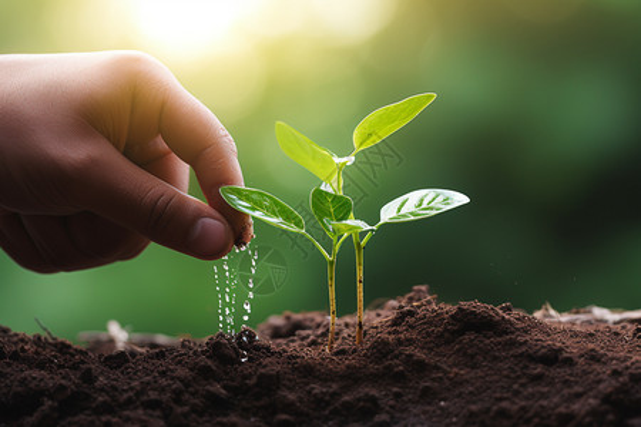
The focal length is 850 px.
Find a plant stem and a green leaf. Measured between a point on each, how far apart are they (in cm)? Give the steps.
Plant stem: pixel (359, 288), depth ≈ 35.9 cm
Green leaf: pixel (420, 205), depth ≈ 34.0 cm
Difference in the image plane ≈ 4.2 cm
Depth difference = 35.9 - 34.0 = 1.9 cm
Straight-line distance = √(difference in the image plane² + depth difference²) = √(4.2² + 1.9²) = 4.6 cm
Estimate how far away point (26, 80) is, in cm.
36.1
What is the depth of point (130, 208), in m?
0.352
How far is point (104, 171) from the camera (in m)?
0.345
